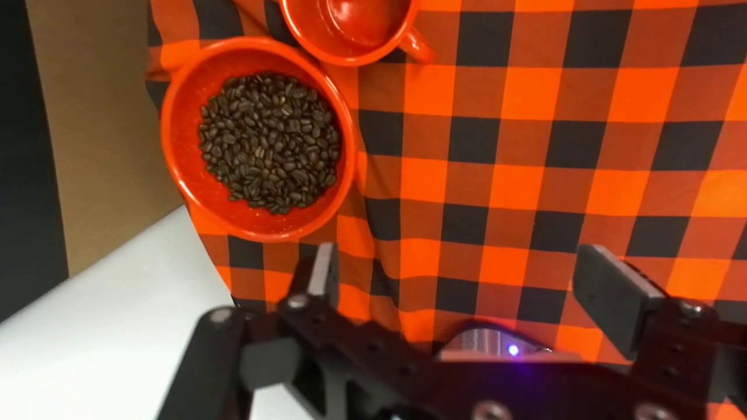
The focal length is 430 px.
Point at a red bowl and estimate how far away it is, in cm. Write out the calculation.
Location: (189, 157)
Endpoints: (175, 73), (341, 203)
Size in the image = √((341 - 175)² + (203 - 73)²) = 211 px
Real size ≈ 16.9 cm
Distance from the camera = focal length × real size / size in the image = 430 × 16.9 / 211 = 34.4 cm
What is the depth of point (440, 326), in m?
0.44
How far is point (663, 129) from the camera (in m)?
0.34
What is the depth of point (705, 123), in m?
0.33
